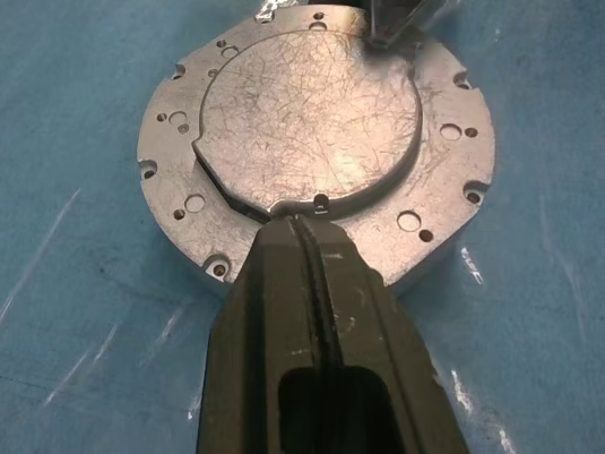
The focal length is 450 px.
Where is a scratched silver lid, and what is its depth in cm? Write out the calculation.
Location: (282, 119)
Edge pixels: (139, 141), (493, 147)
Size in pixels = sqrt((493 - 139)^2 + (147 - 141)^2) = 354 px
Physical size ≈ 9.6 cm
Depth = focal length * physical size / size in pixels = 450 * 9.6 / 354 = 12.2 cm
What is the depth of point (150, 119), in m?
0.13
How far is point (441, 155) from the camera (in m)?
0.12
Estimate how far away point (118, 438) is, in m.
0.12
